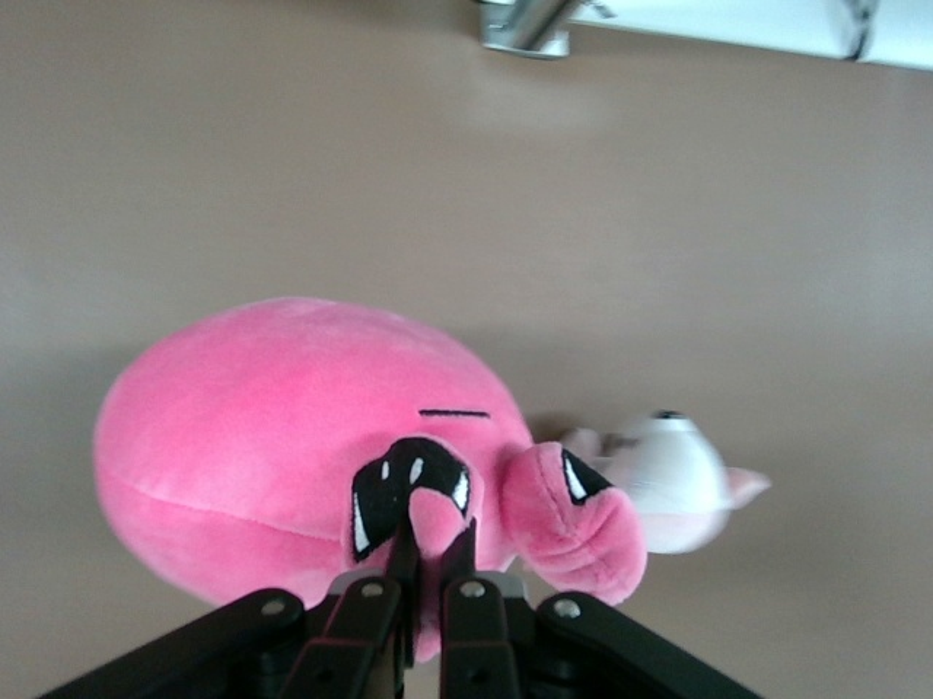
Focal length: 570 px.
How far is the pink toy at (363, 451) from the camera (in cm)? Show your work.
Physical size ~ 14.8 cm
Edges: (95, 453), (563, 450)
Size in pixels = sqrt((563 - 95)**2 + (453 - 450)**2) = 468 px
Depth = focal length * physical size / size in pixels = 570 * 14.8 / 468 = 18.0 cm
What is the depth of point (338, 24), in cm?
48.3
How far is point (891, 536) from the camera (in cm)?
69.6
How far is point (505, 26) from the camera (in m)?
0.509
